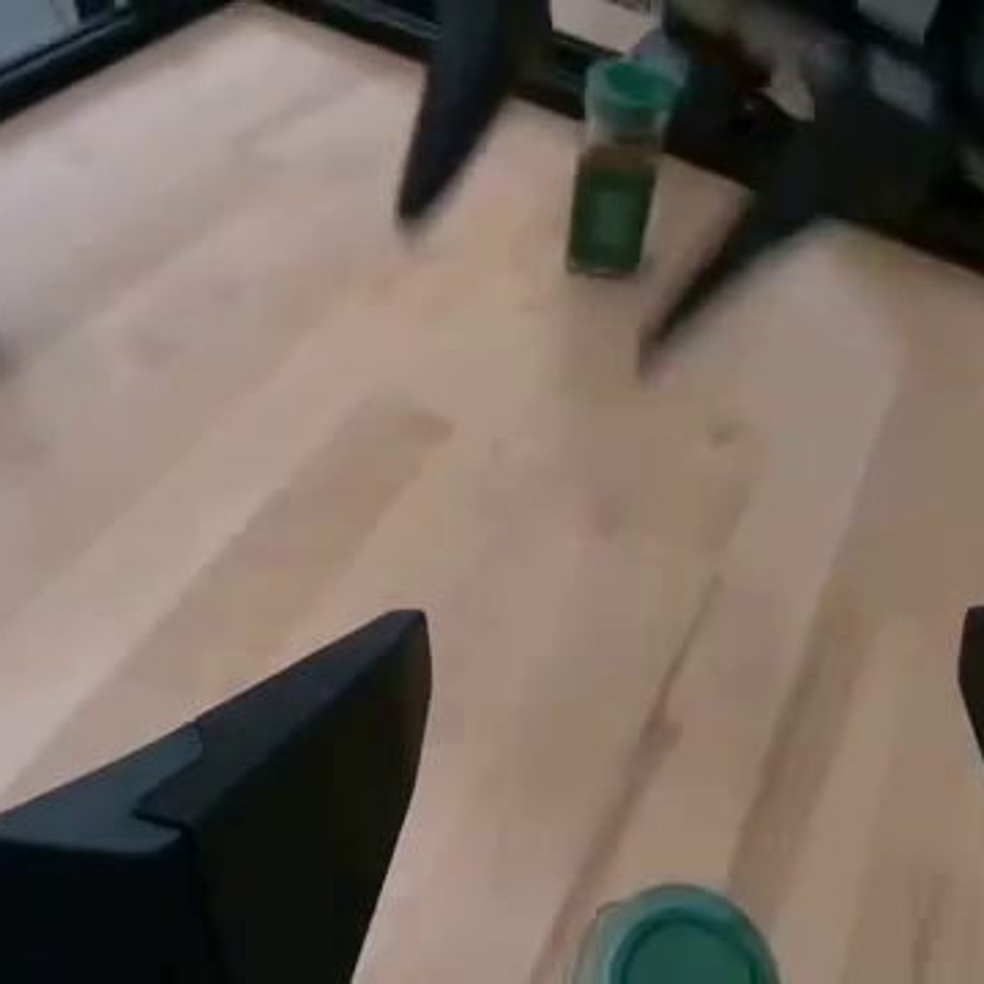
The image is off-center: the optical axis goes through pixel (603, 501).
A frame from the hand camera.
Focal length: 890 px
Find x, y, z, in cm, such that the green-lidded spice jar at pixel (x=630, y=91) is at the fingertip point plus (x, y, z) along the camera axes x right, y down, z forward.
[0.3, -22.4, 33.1]
